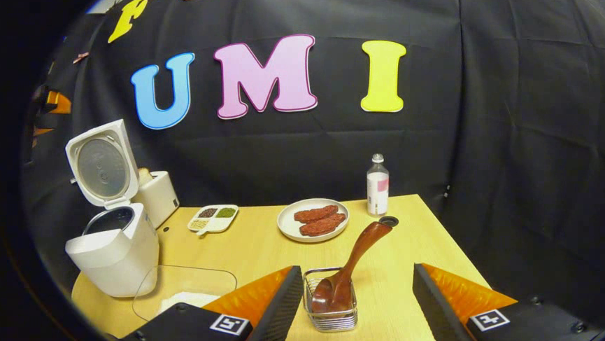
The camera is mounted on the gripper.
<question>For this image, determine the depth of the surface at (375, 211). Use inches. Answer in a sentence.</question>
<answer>The surface at (375, 211) sits 23.4 inches from the camera.</answer>
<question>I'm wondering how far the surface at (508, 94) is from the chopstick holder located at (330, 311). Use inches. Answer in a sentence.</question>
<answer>The distance from the chopstick holder located at (330, 311) to the surface at (508, 94) is 35.8 inches.</answer>
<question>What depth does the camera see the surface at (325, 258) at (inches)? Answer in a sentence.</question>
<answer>The estimated depth of the surface at (325, 258) from the camera is 18.5 inches.</answer>
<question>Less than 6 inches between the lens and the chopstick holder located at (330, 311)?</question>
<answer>No</answer>
